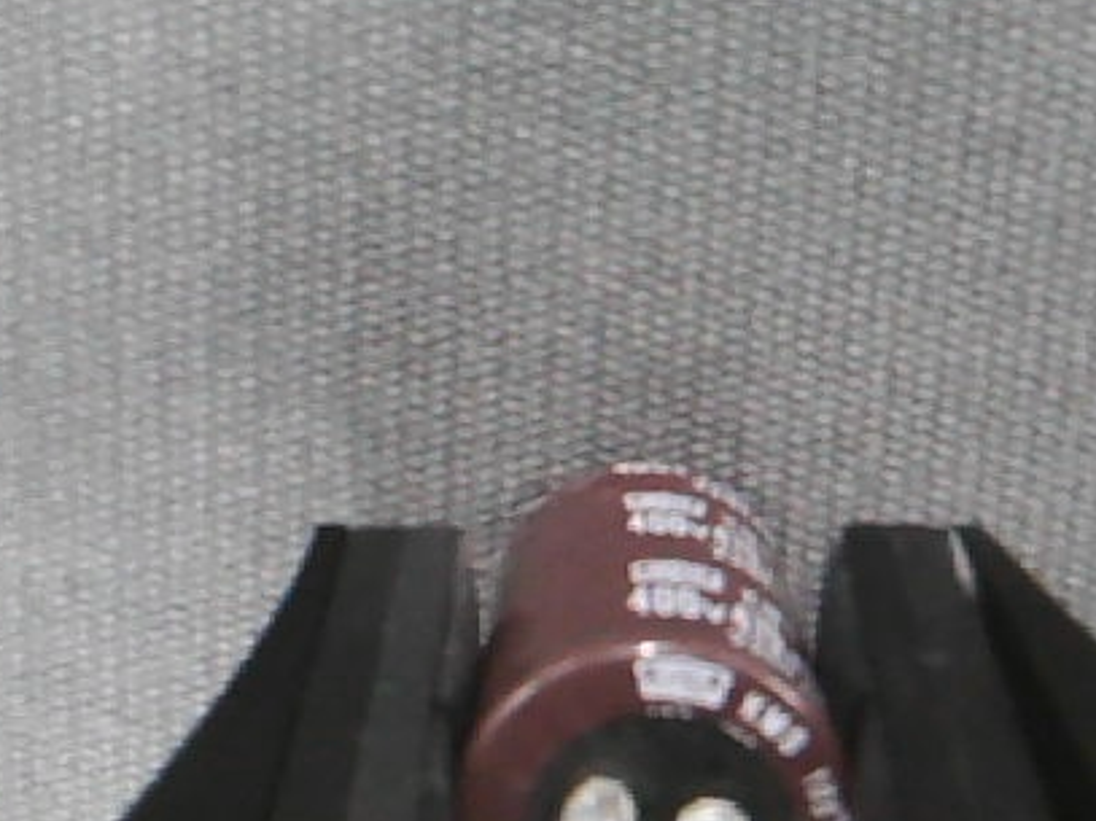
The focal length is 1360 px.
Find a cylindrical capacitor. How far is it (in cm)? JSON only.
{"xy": [653, 760], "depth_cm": 9.2}
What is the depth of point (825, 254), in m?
0.121
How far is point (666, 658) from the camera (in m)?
0.093
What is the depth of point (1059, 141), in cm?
12.0
